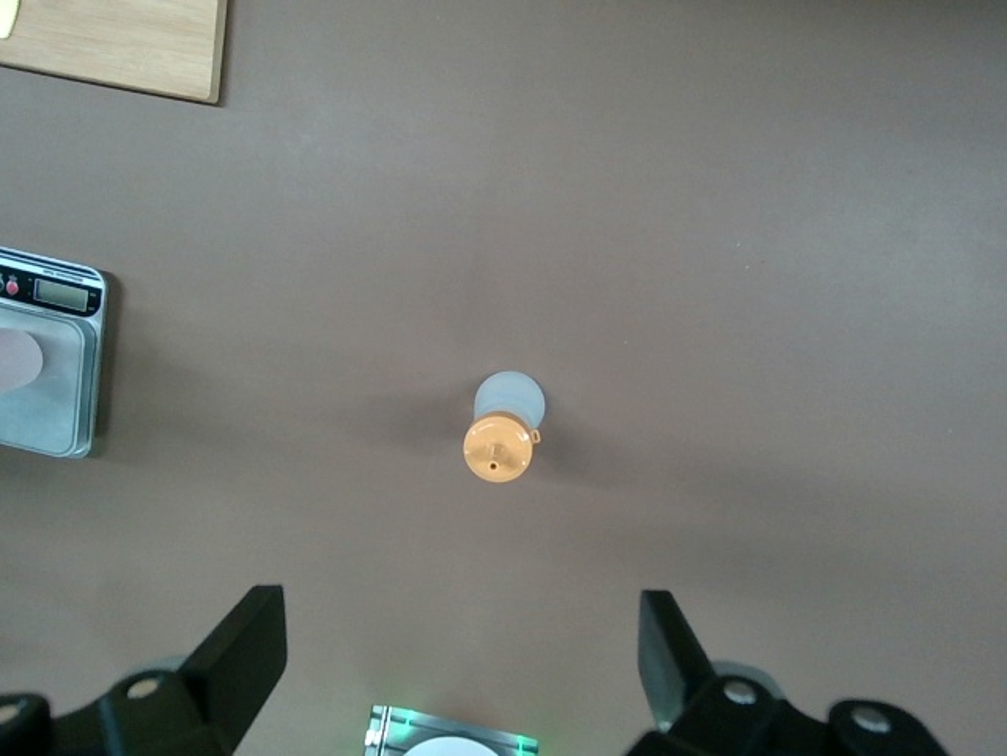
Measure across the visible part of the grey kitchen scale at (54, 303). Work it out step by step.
Physical size ≈ 19.9 cm
Edge pixels: (53, 260), (53, 455)
Size in pixels = 455 − 260 = 195 px
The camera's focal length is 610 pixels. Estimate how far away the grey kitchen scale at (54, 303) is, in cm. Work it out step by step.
Depth = focal length × physical size ÷ size in pixels = 610 × 19.9 ÷ 195 = 62.3 cm
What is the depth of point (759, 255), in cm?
57.9
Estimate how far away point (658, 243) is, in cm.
58.2
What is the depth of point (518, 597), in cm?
66.0
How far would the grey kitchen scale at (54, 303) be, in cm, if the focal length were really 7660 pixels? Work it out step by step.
Depth = focal length × physical size ÷ size in pixels = 7660 × 19.9 ÷ 195 = 781.7 cm
